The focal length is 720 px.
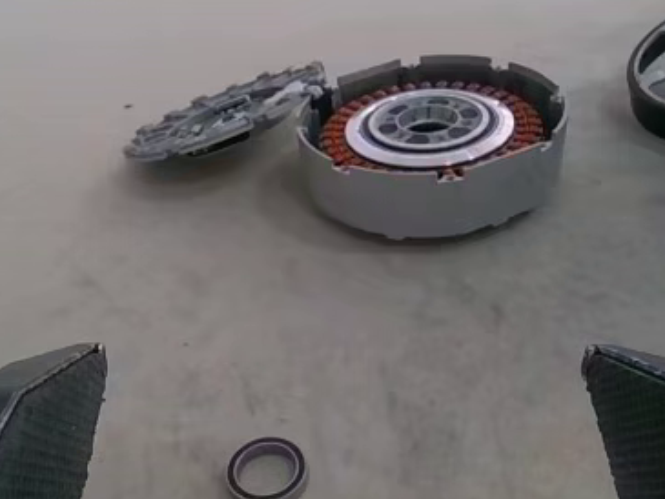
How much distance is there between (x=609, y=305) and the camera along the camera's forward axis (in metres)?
0.199

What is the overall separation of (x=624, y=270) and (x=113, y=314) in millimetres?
152

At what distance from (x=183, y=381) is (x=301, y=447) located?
0.041m

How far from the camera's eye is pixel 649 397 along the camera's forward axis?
0.087 meters

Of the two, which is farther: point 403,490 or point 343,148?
point 343,148

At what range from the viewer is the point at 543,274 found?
21.4 cm

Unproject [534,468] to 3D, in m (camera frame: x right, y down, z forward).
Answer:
(0.045, 0.049, 0.160)

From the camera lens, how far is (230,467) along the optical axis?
0.538 feet

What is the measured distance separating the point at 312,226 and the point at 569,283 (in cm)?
8.5

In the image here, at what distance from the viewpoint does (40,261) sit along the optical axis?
24.5 centimetres

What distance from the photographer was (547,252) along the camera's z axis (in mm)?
222

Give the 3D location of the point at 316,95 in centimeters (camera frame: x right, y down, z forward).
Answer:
(-0.7, -5.7, 27.4)

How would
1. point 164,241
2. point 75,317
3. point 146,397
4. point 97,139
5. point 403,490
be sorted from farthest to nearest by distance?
1. point 97,139
2. point 164,241
3. point 75,317
4. point 146,397
5. point 403,490

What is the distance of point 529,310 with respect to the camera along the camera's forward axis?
7.91 inches

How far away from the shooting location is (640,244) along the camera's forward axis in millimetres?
220

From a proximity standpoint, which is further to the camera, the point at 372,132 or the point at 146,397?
the point at 372,132

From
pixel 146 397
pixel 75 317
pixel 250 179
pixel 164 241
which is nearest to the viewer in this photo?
pixel 146 397

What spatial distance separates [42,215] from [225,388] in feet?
0.420

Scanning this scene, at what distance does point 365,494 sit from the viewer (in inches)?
6.22

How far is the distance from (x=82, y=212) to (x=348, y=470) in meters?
0.159

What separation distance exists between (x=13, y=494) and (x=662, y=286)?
0.601 feet

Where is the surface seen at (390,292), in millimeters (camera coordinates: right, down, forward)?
(17, 13, 213)

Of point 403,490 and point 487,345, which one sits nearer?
point 403,490
